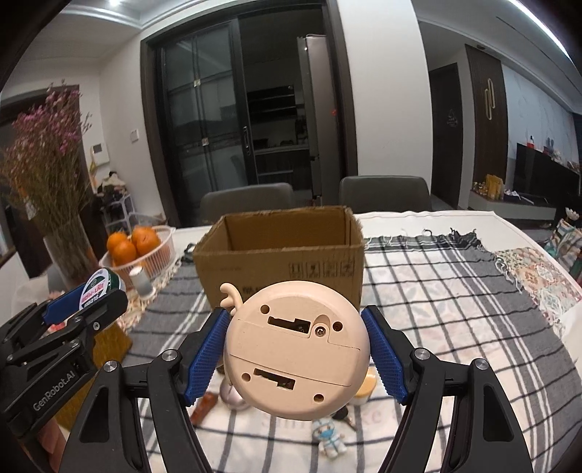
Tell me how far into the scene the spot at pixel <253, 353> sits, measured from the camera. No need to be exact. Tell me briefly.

About 9 cm from the camera.

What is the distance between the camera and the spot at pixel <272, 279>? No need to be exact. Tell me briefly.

About 29 cm from the camera.

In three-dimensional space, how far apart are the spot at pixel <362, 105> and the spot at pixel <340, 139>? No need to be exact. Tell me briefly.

It comes to 34 cm.

